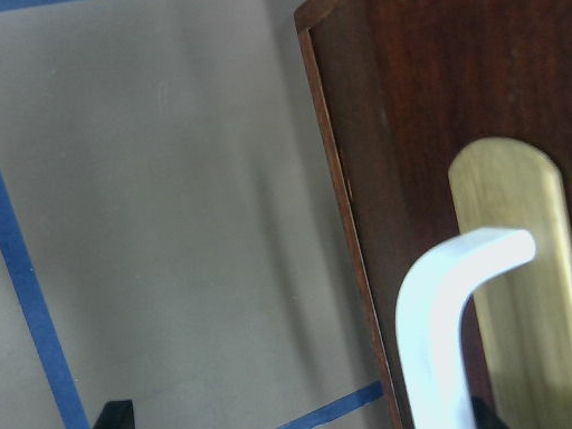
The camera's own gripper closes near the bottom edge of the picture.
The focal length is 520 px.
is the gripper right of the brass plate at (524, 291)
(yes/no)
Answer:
No.
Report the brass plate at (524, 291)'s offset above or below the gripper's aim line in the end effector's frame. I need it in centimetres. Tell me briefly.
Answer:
About 4.2 centimeters up.
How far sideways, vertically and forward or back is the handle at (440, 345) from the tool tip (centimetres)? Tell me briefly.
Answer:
3.4 centimeters right, 3.2 centimeters up and 3.2 centimeters back.
